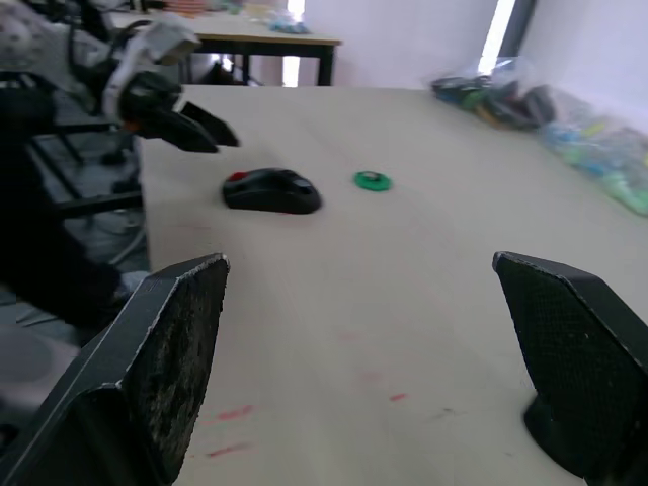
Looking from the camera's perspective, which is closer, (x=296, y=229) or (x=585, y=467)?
(x=585, y=467)

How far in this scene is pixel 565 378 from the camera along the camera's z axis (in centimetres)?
7.4

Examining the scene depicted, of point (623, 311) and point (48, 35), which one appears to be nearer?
point (623, 311)

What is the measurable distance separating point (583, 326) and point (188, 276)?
2.87 inches

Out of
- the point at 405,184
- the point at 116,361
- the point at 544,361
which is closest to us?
the point at 116,361

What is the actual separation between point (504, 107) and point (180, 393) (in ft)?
2.850

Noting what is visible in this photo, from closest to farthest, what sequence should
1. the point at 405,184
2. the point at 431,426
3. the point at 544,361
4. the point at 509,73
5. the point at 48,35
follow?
the point at 544,361
the point at 431,426
the point at 48,35
the point at 405,184
the point at 509,73

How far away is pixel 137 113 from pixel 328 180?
8.73 inches

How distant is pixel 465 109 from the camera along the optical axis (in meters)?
0.842

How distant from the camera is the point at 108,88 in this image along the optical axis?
0.360 metres

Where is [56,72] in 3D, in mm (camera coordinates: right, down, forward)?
(-253, -154, 366)

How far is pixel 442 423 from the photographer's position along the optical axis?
233 mm

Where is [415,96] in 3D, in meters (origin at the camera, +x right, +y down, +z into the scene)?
(0.201, -0.316, 0.892)

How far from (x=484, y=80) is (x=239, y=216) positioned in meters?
0.676

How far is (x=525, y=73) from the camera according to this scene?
2.767 ft

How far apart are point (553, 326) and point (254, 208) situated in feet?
1.189

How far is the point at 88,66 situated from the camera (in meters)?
0.367

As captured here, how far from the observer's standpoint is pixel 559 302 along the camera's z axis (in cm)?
7.6

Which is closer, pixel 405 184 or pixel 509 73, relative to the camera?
pixel 405 184

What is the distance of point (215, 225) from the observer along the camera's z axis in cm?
38.6

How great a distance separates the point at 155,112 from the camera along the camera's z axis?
36.8cm

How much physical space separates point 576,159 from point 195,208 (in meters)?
0.606

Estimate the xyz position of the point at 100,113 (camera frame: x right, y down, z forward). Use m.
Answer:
(-0.220, -0.120, 0.382)
